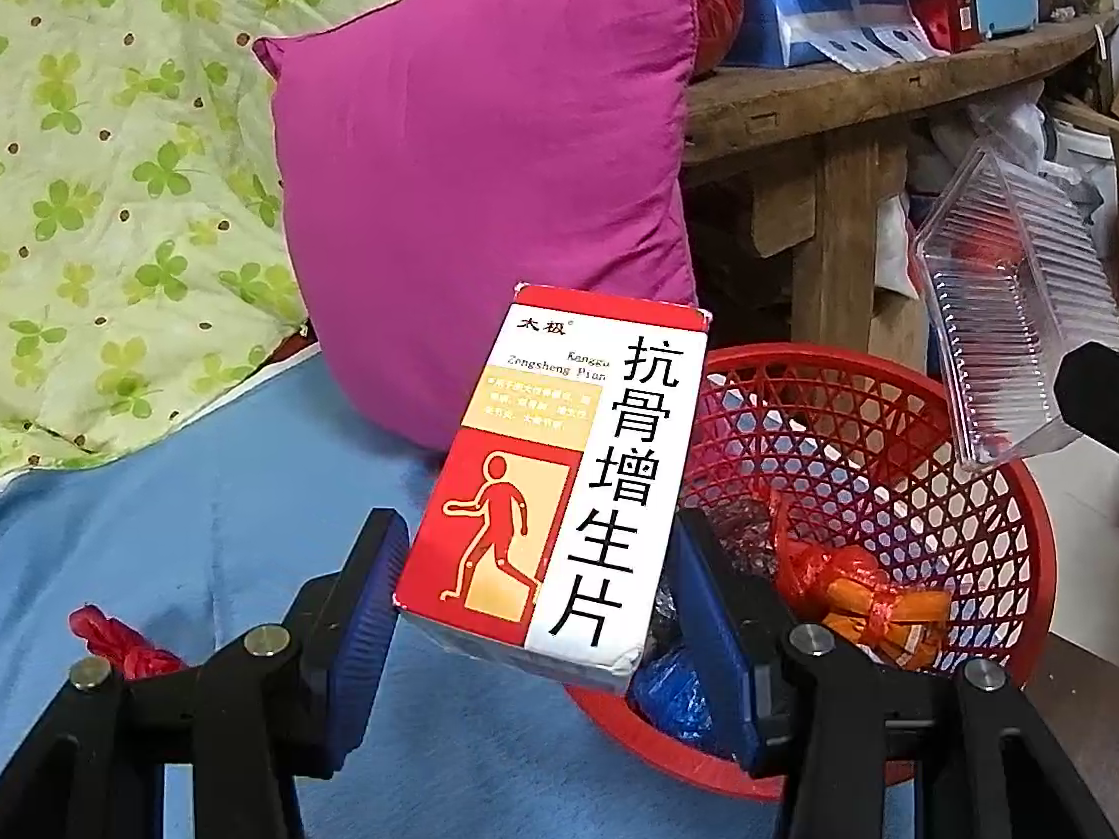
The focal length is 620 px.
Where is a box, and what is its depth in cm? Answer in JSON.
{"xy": [534, 560], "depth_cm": 10.6}
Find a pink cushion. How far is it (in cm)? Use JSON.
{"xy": [484, 136], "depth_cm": 31.6}
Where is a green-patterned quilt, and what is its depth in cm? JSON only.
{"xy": [34, 176], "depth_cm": 72.3}
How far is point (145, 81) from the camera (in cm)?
77.3
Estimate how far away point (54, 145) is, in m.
0.73
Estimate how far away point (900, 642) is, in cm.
23.9
